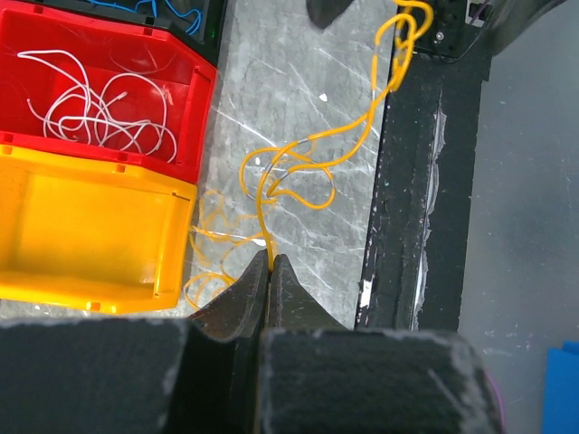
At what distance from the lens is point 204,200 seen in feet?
1.230

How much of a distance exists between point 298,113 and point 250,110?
5.3cm

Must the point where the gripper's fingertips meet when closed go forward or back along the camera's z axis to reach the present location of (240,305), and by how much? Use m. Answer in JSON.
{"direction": "back", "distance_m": 0.060}

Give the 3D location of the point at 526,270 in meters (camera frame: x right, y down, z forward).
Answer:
(0.283, 0.061, 0.417)

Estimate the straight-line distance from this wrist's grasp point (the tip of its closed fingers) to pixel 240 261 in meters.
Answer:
0.232

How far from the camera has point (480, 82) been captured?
1.404 ft

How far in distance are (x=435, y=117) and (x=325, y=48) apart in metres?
0.153

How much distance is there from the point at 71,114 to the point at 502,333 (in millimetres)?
530

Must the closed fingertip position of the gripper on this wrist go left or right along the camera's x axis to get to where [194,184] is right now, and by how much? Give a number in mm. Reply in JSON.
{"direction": "left", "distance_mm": 85}

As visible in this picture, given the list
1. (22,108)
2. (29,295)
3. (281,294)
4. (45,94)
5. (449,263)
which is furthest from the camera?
(449,263)

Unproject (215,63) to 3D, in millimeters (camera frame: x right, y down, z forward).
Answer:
(-73, -156, 354)

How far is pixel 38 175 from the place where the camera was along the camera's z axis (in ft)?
1.151

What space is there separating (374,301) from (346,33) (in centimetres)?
31.2

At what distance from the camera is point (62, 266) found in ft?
1.146

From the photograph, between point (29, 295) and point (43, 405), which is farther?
point (29, 295)

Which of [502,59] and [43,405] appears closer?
[43,405]

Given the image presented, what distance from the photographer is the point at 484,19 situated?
0.443m

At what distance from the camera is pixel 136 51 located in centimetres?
32.8

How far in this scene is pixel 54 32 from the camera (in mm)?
306

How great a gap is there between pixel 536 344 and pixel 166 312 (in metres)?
0.422

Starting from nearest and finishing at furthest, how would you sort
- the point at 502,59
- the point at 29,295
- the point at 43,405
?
the point at 43,405 → the point at 29,295 → the point at 502,59

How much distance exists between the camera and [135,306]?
297 mm

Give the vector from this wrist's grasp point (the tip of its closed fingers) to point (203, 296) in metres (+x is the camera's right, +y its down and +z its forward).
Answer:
(-0.082, 0.062, 0.218)

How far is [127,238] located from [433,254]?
333mm

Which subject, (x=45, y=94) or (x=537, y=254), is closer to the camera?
(x=45, y=94)

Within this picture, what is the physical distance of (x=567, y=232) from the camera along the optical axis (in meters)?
0.429

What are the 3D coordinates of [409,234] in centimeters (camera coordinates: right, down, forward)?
(13.8, 1.7, 40.2)
